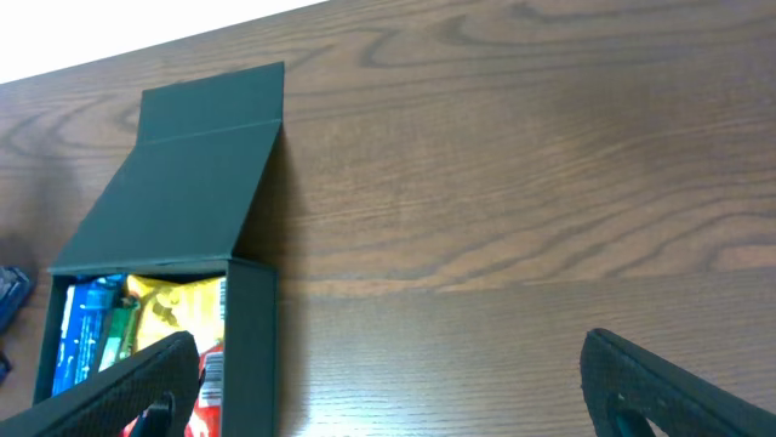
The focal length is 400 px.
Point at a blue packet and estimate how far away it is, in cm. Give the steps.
Location: (92, 296)
Edge pixels: (61, 325), (99, 338)
Apparent span = sqrt((99 - 61)^2 + (338 - 325)^2) = 40 px
Physical span: about 3.7 cm
Distance = focal length * physical span / apparent span = 400 * 3.7 / 40 = 37.0 cm
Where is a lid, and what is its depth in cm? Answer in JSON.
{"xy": [165, 217], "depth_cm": 37.6}
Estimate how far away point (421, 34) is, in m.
0.427
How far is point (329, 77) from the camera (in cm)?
44.3
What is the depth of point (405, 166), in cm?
39.6
